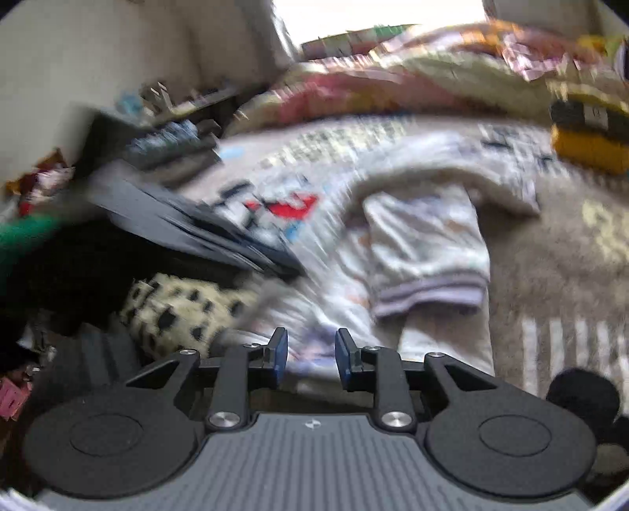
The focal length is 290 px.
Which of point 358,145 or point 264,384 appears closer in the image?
point 264,384

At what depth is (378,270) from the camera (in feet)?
0.76

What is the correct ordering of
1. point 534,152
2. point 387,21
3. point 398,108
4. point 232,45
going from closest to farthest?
point 534,152 → point 398,108 → point 387,21 → point 232,45

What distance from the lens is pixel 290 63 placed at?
5.106ft

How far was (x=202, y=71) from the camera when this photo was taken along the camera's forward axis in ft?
6.34

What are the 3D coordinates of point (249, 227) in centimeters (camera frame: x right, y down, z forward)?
(-8.9, -5.3, 39.2)

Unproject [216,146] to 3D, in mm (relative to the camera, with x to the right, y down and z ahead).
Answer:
(-261, -322, 707)

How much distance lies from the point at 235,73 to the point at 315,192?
2092 mm

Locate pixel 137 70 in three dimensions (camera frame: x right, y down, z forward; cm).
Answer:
(-127.2, -141.7, 146.8)

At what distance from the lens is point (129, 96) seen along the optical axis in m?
1.44

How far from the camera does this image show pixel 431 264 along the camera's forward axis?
0.673 ft

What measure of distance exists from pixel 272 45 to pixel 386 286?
194.1 cm

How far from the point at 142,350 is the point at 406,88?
88.0 centimetres

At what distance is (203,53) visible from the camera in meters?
1.82

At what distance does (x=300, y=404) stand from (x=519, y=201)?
1.001ft

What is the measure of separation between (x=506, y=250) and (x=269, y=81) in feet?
6.81

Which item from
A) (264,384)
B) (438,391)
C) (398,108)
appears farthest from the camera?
(398,108)

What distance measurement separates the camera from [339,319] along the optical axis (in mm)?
213

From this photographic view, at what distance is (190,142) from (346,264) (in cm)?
59.4

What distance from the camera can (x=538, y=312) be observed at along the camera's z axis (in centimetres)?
18.1

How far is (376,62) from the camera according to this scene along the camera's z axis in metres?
0.82

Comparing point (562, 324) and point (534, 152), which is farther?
point (534, 152)

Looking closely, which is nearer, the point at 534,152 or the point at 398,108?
the point at 534,152
